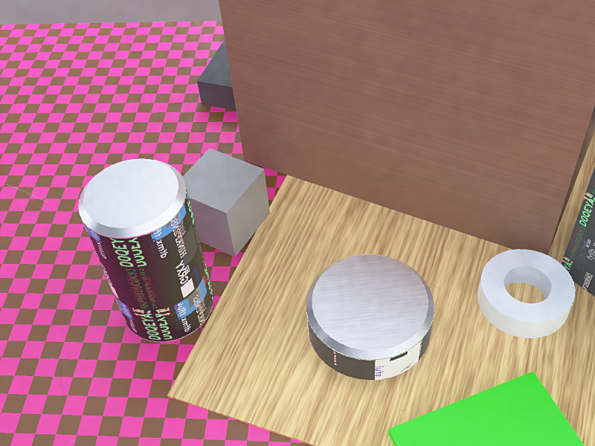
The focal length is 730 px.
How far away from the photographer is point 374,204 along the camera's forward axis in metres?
0.586

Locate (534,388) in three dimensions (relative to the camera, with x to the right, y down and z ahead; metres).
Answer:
(0.151, 0.106, 0.465)

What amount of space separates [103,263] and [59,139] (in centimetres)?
25.0

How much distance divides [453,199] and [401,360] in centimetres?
13.8

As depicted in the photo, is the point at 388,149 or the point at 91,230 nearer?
the point at 91,230

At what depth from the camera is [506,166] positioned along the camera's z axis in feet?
1.621

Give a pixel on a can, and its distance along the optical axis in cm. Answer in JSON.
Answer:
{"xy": [149, 247], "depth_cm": 43.5}

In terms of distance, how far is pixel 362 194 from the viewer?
58.6 cm

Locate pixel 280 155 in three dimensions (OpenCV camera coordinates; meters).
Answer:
(-0.014, -0.056, 0.601)

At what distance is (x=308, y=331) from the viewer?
0.501 metres

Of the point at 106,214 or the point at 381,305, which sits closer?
the point at 106,214

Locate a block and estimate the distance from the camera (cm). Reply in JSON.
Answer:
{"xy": [227, 200], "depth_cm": 52.9}

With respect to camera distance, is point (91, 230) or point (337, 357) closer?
point (91, 230)

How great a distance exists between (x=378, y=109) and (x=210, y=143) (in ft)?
0.629

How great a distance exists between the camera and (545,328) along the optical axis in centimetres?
48.9

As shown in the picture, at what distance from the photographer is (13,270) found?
56.6 centimetres

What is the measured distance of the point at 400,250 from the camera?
0.553 meters

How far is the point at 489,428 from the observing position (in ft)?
1.472

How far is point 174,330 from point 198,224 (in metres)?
0.091
